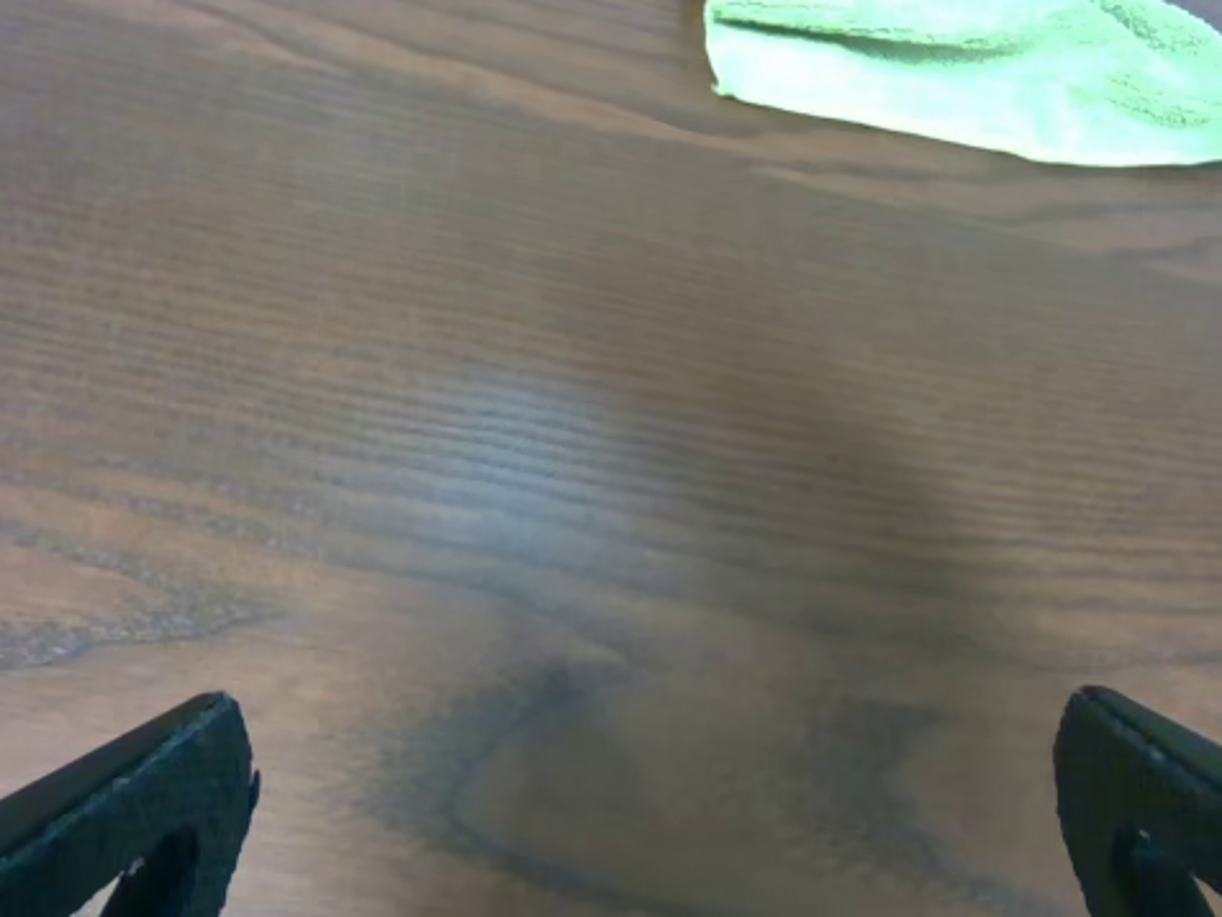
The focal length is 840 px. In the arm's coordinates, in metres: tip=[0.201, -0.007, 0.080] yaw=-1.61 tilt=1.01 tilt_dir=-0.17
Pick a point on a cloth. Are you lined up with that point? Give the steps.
Cloth: at (1053, 78)
Going straight down, the gripper lands at: (544, 853)
Offset right in the image ≈ 0.188 m
Offset up in the image ≈ 0.297 m
Image right, in the arm's axes = (cos(yaw), sin(yaw)) = (cos(-1.61), sin(-1.61)) = (-0.039, -0.999)
Image up, in the arm's axes = (-sin(yaw), cos(yaw)) = (0.999, -0.039)
Move = offset right * image right + offset up * image up = 0.188 * (-0.039, -0.999) + 0.297 * (0.999, -0.039) = (0.289, -0.199) m
New position = tip + move = (0.201, -0.007) + (0.289, -0.199) = (0.490, -0.206) m
Distance to move = sqrt(0.289^2 + (-0.199)^2) = 0.351 m
Lined up (within 0.02 m)? 0.351 >= 0.02, so no
